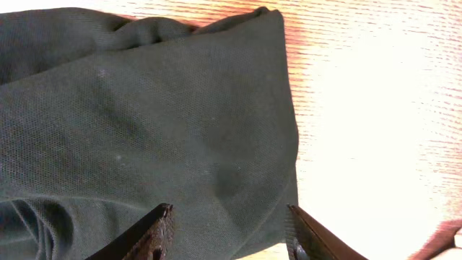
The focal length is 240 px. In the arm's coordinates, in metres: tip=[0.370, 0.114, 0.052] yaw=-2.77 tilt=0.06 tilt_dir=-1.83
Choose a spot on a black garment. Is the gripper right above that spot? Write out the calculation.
Black garment: pixel (148, 118)
Going straight down, the gripper lands at: (225, 150)
Error right in the picture: about -0.045 m
Error up in the picture: about 0.022 m
Picture right, in the arm's axes = (cos(yaw), sin(yaw)) = (cos(-2.77), sin(-2.77)) = (-0.932, -0.363)
Picture up, in the arm's axes = (-sin(yaw), cos(yaw)) = (0.363, -0.932)
Move = error right * picture right + error up * picture up = -0.045 * (-0.932, -0.363) + 0.022 * (0.363, -0.932) = (0.050, -0.004) m
Target = tip + move = (0.370, 0.114) + (0.050, -0.004) = (0.420, 0.110) m
Distance to move = sqrt(0.050^2 + (-0.004)^2) = 0.050 m
Lined up (within 0.02 m)? 0.050 >= 0.02, so no
